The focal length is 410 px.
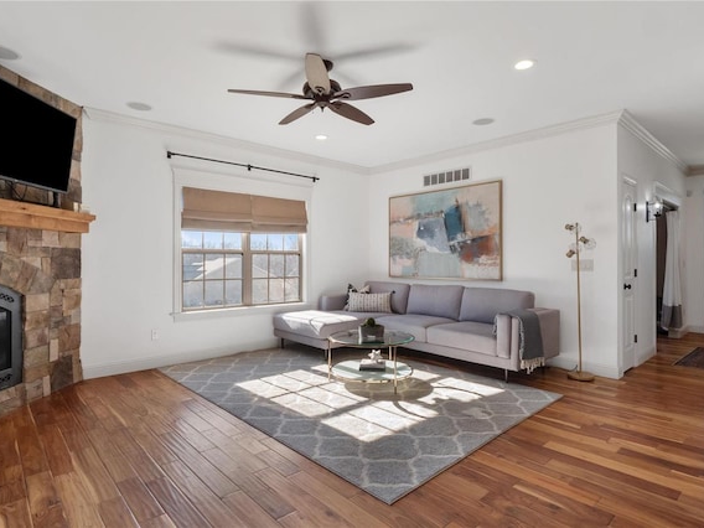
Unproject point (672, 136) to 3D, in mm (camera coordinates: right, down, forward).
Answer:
(3800, -1509, 5010)

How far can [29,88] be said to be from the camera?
3.37m

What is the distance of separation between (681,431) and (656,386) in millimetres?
1213

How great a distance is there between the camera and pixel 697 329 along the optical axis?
6859 mm

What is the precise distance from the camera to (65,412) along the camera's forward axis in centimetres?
316

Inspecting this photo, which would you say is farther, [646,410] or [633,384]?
[633,384]

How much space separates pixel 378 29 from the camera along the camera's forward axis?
2.66 metres

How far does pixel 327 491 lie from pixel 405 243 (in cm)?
439

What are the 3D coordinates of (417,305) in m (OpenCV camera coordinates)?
(0.88, 0.56, 5.60)

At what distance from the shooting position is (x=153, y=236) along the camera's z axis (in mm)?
4481

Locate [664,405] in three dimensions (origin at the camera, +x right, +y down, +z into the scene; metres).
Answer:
(2.58, 1.17, 3.48)

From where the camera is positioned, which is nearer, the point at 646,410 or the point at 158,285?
the point at 646,410

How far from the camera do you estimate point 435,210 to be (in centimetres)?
578

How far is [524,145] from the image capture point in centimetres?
492

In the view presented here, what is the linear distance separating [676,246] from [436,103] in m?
5.10

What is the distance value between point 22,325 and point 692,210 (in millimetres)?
9037

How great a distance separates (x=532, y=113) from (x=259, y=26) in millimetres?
2897

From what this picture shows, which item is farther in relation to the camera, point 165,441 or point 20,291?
point 20,291

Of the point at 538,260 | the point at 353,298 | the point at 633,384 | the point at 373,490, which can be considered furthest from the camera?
the point at 353,298

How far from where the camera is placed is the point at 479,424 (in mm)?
3059

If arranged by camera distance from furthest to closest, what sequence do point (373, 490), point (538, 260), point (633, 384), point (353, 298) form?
point (353, 298), point (538, 260), point (633, 384), point (373, 490)

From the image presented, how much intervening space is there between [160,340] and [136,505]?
9.09 feet

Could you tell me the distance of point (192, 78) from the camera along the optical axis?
335 centimetres
